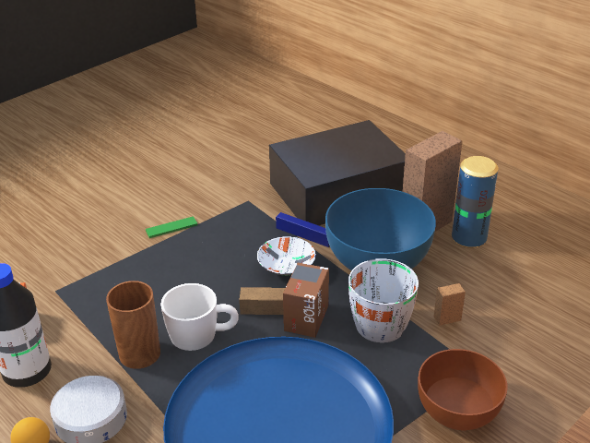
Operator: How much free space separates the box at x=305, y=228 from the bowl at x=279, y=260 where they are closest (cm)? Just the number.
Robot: 3.2
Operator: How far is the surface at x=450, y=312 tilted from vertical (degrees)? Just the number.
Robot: 0
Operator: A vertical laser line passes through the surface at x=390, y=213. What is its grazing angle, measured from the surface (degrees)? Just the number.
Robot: 22
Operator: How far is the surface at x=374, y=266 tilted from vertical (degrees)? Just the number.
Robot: 2
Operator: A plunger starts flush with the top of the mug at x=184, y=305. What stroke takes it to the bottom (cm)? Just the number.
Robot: 5.1
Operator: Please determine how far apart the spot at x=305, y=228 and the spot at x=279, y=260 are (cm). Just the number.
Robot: 7.1
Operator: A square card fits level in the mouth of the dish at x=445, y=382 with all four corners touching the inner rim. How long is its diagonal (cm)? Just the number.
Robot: 9.9
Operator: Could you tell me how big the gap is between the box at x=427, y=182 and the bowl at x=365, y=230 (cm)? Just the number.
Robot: 0.6
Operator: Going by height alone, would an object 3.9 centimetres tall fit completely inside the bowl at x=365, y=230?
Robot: Yes
